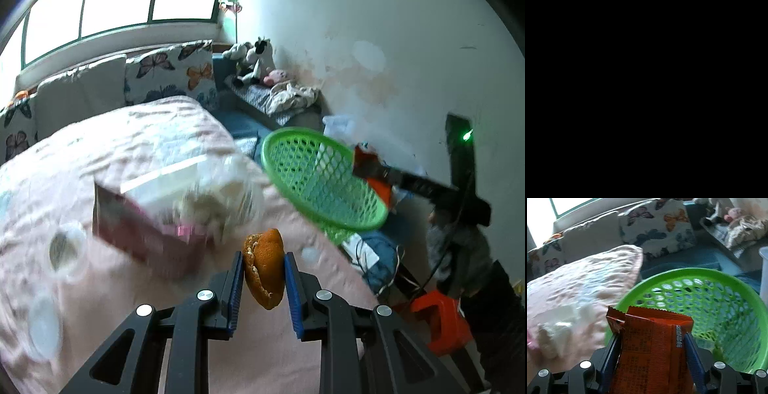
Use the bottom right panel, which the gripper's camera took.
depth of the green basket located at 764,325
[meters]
Roughly 0.174 m
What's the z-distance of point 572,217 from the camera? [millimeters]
Roughly 1714 mm
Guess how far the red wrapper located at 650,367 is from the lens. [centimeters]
Roughly 9.6 cm
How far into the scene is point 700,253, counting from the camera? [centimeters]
Roughly 102.3 cm
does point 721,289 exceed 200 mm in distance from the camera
Yes
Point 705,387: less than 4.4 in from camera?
Yes
